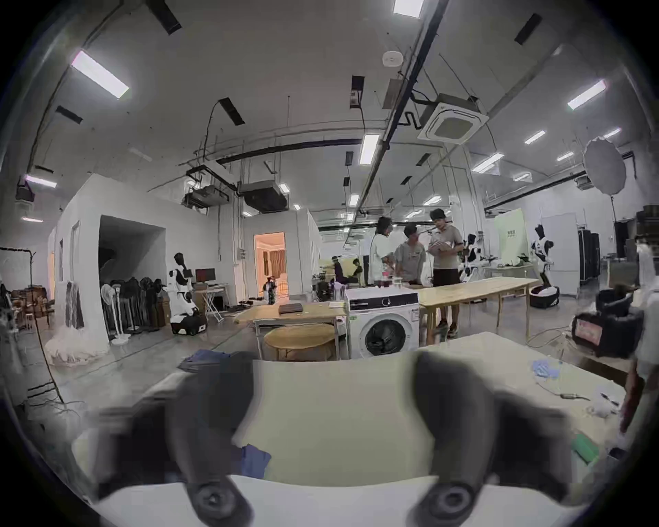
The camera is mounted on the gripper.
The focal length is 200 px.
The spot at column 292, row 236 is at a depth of 648 centimeters.
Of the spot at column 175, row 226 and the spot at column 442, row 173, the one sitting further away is the spot at column 442, row 173.
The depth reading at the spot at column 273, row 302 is 376 centimeters.
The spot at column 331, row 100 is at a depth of 383 centimeters.
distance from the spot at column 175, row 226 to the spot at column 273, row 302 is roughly 345 centimeters
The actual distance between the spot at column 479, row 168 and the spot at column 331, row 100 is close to 429 centimeters.
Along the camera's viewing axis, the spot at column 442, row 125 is 234 centimeters out.
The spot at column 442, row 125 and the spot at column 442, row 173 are 475 centimeters apart.
